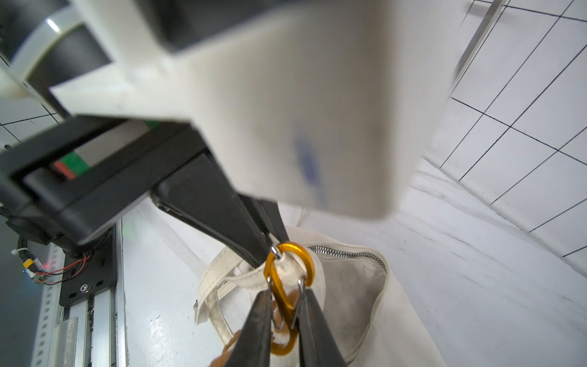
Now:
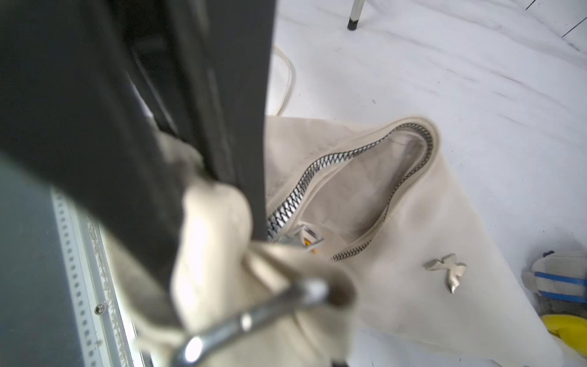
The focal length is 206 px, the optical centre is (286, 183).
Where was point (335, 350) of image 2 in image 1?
moved
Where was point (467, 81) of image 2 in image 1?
[427, 241]
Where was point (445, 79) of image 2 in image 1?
[410, 238]
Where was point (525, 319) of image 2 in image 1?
out of view
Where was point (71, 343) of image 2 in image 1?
out of view
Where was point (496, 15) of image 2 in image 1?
[439, 186]
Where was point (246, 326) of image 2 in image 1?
moved
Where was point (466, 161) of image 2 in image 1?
[441, 323]
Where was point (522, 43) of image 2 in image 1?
[462, 210]
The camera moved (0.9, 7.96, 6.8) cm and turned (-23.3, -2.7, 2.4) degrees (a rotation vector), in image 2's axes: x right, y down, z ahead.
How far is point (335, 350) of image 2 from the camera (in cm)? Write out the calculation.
Match in image 1: it moved, so can't triangulate
Estimated depth: about 6.2 cm
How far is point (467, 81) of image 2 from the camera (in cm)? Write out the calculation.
Match in image 1: (427, 241)
Lens distortion: small, but non-square pixels can throw off triangulation
Estimated depth: about 32.3 cm
